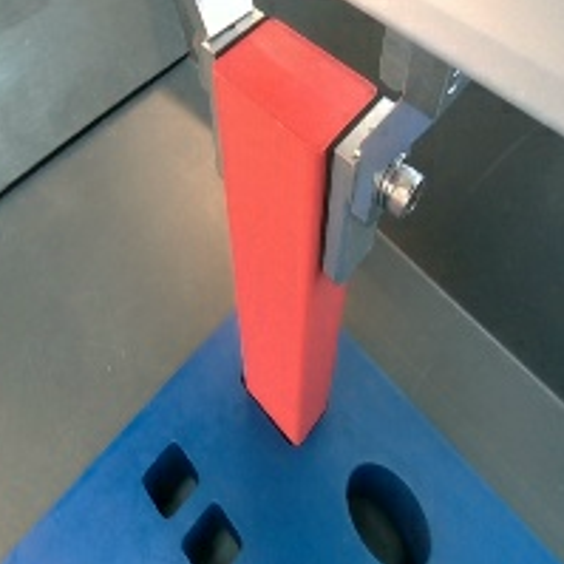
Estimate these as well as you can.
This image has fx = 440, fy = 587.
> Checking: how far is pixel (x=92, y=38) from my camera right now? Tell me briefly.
Close to 0.396 metres.
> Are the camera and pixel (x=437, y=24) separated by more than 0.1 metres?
No
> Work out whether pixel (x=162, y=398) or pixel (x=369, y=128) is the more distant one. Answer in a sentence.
It would be pixel (x=162, y=398).
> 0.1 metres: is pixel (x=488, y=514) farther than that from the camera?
Yes
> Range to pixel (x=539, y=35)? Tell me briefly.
Maybe 0.068 metres.
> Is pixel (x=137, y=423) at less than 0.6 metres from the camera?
Yes
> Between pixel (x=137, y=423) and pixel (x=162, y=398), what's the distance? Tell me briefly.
~0.017 metres
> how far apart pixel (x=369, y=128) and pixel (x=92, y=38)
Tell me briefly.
Approximately 0.374 metres.
